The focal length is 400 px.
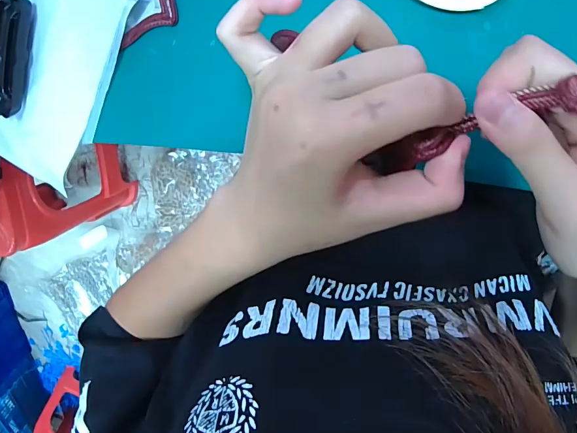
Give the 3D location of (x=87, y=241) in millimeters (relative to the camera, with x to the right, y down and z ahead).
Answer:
(-696, 84, 1258)

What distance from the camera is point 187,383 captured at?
223mm

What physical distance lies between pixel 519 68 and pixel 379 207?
0.08m

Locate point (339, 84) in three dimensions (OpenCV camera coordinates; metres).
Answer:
(0.016, -0.044, 0.129)

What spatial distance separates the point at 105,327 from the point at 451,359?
0.25m

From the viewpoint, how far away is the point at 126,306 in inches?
10.47

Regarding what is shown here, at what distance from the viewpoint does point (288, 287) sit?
231 millimetres

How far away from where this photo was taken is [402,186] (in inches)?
5.84

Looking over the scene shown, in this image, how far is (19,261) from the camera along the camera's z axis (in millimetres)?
1365

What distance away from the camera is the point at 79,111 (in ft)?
1.02

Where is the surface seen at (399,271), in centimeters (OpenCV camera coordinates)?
(6.8, 3.4, 23.9)

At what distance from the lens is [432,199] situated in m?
0.14

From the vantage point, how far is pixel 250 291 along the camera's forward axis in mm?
244

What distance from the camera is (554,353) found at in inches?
6.57
